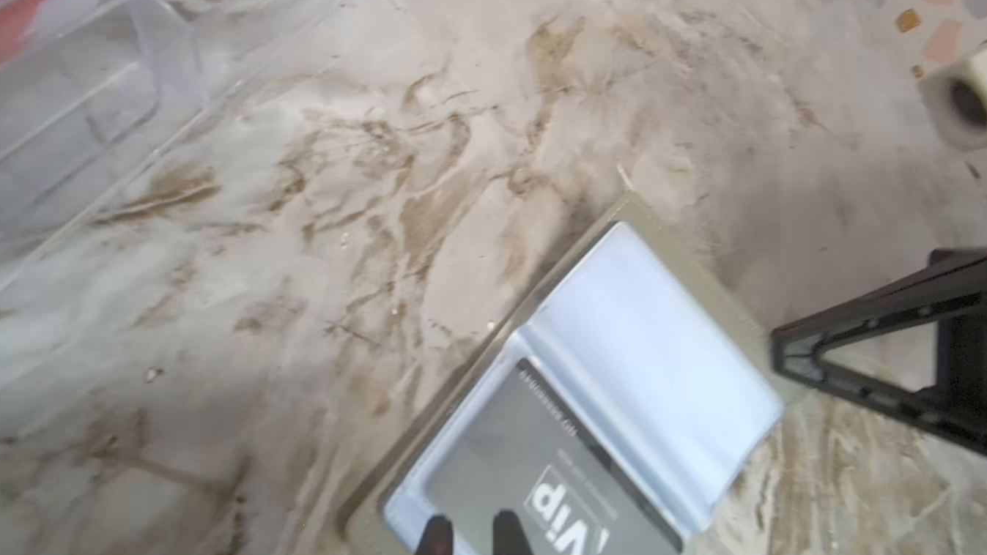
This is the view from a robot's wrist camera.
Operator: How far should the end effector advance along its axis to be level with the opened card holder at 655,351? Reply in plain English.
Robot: Projected onto the approach axis, the distance from the fingertips to the opened card holder at 655,351 comes to 87 mm.
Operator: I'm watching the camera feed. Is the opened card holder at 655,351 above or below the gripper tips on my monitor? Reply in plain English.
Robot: In the picture, the opened card holder at 655,351 is above the gripper tips.
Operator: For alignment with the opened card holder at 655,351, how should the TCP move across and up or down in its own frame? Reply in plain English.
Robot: Aligning the claw with the opened card holder at 655,351 in the gripper frame takes 68 mm to the right and 23 mm down.
